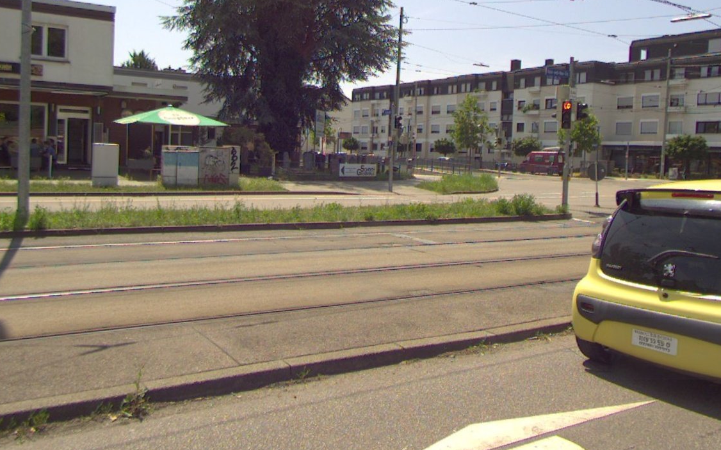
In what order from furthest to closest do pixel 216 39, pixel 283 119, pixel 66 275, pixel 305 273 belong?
1. pixel 283 119
2. pixel 216 39
3. pixel 305 273
4. pixel 66 275

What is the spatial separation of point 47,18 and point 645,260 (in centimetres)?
2606

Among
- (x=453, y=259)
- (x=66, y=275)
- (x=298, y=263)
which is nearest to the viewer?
(x=66, y=275)

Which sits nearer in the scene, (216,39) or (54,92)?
(54,92)

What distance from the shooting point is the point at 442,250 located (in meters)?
9.91

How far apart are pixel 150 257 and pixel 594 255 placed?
553 centimetres

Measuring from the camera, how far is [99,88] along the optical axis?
25.7 m

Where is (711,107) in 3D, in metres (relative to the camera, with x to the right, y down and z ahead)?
(35.43, -11.54, 65.40)

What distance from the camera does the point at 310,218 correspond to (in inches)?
485

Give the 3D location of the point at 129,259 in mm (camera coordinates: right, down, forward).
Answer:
(-2964, 426, 7970)

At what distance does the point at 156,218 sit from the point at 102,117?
20.8 metres

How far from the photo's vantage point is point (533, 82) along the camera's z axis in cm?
7824

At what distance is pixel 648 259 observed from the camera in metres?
4.59

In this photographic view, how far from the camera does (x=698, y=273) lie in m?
4.32

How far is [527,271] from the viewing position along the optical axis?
8542 mm

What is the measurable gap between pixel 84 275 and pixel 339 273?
2.93 metres

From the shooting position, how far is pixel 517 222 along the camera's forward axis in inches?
566

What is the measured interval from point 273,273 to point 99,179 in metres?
15.6

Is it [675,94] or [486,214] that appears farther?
[675,94]

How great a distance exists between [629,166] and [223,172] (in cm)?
6075

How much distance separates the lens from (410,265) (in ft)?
27.9

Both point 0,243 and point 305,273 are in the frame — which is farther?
point 0,243

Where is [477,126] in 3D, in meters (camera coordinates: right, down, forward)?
(14.28, -11.71, 78.16)
